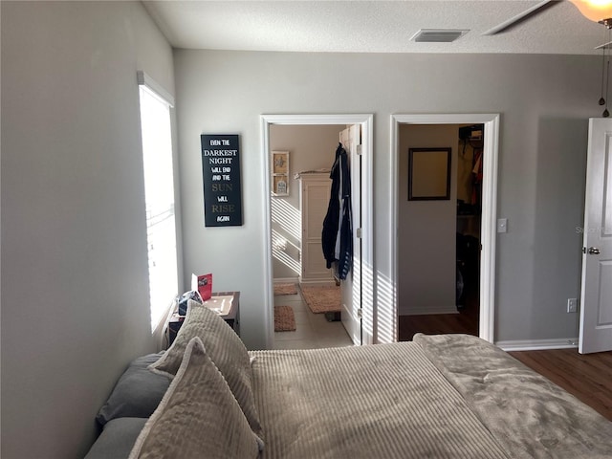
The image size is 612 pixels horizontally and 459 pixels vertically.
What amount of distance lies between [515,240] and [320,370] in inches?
98.7

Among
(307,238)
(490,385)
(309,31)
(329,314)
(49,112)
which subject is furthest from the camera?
(307,238)

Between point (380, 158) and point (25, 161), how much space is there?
2931mm

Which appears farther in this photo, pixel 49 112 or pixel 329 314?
pixel 329 314

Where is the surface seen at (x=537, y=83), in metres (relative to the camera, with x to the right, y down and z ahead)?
(1.93, -1.21, 3.86)

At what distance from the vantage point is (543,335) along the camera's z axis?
13.4 ft

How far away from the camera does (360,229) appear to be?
12.9 feet

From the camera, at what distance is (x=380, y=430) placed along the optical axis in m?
1.71

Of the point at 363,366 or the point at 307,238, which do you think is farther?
the point at 307,238

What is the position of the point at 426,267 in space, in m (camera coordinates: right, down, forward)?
(1.31, 0.41, 5.03)

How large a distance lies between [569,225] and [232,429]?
3692 mm

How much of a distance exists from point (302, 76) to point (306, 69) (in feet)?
0.19

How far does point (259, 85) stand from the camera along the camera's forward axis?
11.9ft

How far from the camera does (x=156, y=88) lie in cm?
277

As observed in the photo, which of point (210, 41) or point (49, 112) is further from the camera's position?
point (210, 41)

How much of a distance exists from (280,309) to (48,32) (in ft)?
14.0

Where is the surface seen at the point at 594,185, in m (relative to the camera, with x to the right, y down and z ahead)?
(2.35, -0.36, 3.78)

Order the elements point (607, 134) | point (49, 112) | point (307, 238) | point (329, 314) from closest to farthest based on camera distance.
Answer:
point (49, 112) < point (607, 134) < point (329, 314) < point (307, 238)

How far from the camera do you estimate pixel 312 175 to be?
612cm

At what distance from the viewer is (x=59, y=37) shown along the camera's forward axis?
147cm

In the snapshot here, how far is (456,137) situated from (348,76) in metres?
1.84

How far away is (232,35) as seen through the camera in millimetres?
3207

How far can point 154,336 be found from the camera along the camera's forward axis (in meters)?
2.62
